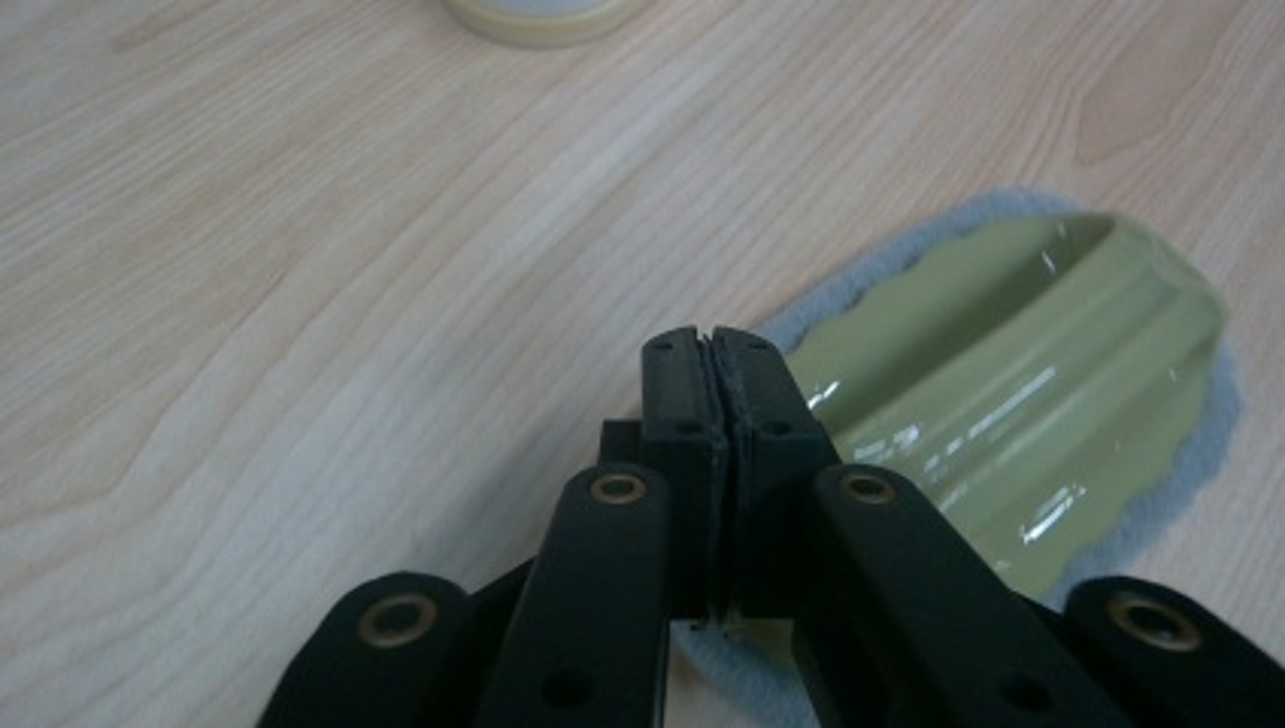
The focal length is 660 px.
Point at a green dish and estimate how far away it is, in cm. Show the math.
Location: (1028, 395)
Edge pixels: (916, 262), (1144, 489)
Size in pixels = √((1144 − 916)² + (489 − 262)²) = 322 px
True size ≈ 7.2 cm
Depth = focal length × true size / size in pixels = 660 × 7.2 / 322 = 14.8 cm
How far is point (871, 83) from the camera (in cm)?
19.4
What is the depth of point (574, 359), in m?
0.157
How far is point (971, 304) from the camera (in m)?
0.163
